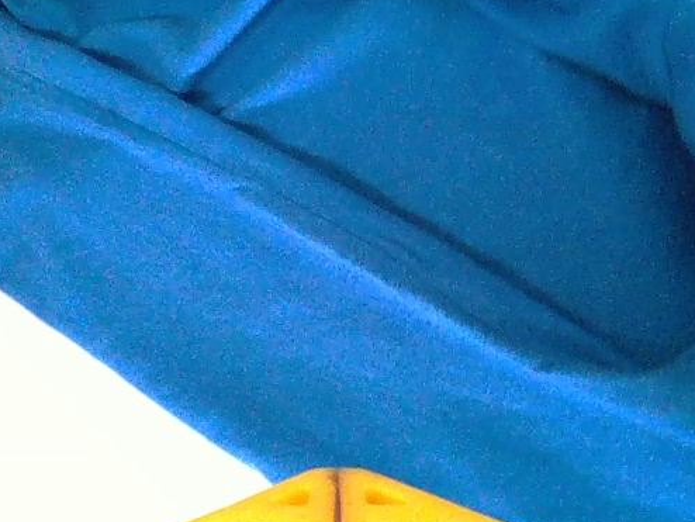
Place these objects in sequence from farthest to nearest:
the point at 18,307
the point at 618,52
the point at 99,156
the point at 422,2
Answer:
1. the point at 18,307
2. the point at 99,156
3. the point at 422,2
4. the point at 618,52

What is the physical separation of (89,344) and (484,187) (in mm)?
192

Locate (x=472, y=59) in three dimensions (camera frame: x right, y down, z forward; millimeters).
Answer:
(38, -61, 172)

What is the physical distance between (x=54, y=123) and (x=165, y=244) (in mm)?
93

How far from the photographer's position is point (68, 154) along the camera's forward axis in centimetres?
26.0

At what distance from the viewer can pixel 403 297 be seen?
0.565 ft

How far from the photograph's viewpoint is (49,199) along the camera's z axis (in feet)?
0.876

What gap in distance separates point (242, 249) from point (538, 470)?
0.417ft

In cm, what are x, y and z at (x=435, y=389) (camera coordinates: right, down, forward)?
(2.7, 4.0, 17.2)

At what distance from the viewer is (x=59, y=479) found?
26.4 centimetres

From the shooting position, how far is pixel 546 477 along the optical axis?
0.155 m

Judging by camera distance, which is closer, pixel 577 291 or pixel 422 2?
pixel 577 291

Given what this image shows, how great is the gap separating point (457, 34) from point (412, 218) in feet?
0.190

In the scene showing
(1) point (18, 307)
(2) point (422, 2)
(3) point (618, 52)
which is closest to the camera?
(3) point (618, 52)

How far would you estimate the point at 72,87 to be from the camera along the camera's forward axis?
255 millimetres

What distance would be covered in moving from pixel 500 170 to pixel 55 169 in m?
0.211

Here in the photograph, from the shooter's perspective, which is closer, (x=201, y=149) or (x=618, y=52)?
(x=618, y=52)

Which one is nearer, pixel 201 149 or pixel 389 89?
pixel 389 89

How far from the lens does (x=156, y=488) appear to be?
0.773 feet

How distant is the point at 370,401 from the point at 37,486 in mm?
201

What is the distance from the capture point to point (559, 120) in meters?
0.161

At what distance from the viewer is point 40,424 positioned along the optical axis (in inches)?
10.78

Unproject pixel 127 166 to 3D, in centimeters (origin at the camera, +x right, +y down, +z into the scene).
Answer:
(-9.6, -4.1, 24.1)
